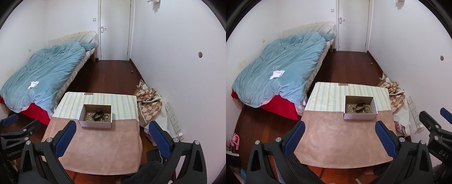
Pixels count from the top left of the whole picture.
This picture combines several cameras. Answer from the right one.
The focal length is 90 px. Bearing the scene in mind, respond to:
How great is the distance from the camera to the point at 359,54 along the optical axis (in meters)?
2.26

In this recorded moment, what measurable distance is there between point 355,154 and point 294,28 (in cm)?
288.8

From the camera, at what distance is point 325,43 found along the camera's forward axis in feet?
4.03

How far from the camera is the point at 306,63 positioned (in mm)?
675

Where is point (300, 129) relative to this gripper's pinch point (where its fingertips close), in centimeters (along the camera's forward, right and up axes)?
(-3.5, -4.9, -0.7)

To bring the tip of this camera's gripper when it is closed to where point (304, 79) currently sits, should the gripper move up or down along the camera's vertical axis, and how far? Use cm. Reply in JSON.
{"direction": "up", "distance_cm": 15.6}

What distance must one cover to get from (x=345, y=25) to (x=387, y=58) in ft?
4.90

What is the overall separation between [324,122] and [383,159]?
0.39 meters

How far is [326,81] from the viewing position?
1.40 meters

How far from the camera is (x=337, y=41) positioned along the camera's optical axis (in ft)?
7.05

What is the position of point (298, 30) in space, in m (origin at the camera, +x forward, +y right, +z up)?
(1.691, -1.146, 1.808)

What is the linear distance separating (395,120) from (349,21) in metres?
2.45

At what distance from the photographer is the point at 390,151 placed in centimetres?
6.5

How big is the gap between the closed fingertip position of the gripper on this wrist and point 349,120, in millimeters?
370

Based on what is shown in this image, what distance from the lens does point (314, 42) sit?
119.0 cm

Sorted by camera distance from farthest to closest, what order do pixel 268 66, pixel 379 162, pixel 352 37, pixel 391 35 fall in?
pixel 352 37, pixel 391 35, pixel 268 66, pixel 379 162

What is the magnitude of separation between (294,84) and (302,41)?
1525mm

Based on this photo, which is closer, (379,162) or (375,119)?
(379,162)

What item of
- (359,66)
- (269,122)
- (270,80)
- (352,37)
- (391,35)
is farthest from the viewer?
(352,37)

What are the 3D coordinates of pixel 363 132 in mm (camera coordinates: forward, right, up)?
(429, 130, -199)

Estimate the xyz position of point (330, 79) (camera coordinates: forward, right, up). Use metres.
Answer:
(1.438, -0.146, 0.274)

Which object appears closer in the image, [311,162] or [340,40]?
[311,162]

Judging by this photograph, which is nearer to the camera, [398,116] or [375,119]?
[375,119]

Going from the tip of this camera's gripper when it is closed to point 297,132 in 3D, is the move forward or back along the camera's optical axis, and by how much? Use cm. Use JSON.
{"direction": "back", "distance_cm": 4.4}

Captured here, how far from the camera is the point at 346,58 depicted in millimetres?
1989

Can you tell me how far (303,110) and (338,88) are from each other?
33.3 cm

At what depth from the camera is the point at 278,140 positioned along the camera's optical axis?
0.203ft
